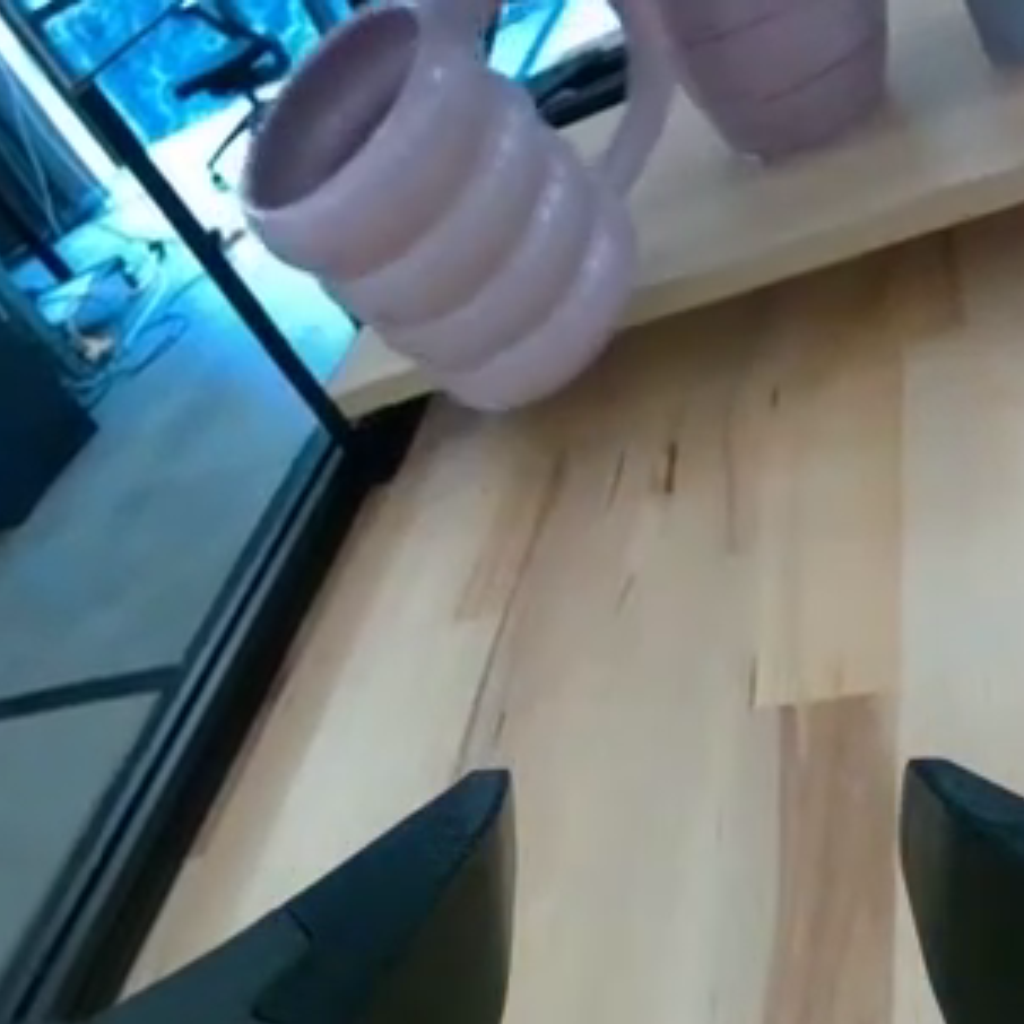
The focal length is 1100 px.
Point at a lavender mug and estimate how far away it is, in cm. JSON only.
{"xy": [422, 191], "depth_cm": 31.0}
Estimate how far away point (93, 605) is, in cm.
246.5
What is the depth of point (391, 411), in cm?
47.2
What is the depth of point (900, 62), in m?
0.41
